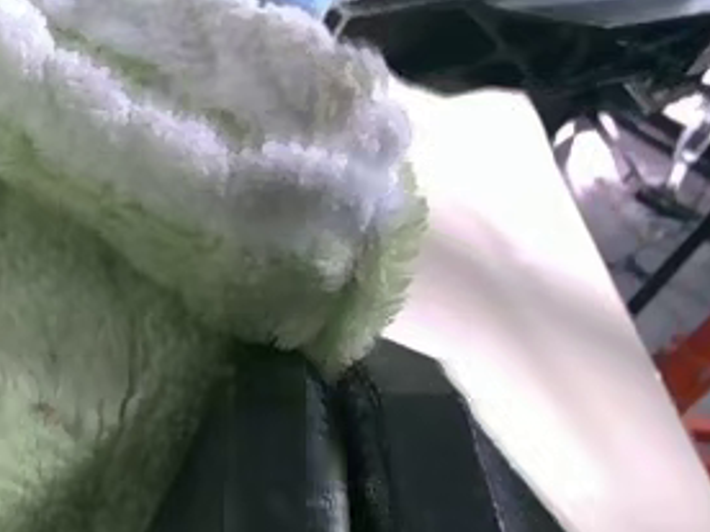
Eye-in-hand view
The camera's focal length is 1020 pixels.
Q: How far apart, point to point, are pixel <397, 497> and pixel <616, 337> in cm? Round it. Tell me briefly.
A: The distance is about 27 cm.
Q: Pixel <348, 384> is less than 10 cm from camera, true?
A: Yes.
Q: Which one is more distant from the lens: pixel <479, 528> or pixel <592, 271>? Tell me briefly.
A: I think pixel <592, 271>.
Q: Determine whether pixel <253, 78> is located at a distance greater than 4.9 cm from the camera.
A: Yes.
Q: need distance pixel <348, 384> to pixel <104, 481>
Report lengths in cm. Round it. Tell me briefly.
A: ~2 cm
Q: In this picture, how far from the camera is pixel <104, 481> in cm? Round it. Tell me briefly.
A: The depth is 8 cm.
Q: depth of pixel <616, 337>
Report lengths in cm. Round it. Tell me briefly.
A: It's roughly 33 cm from the lens.
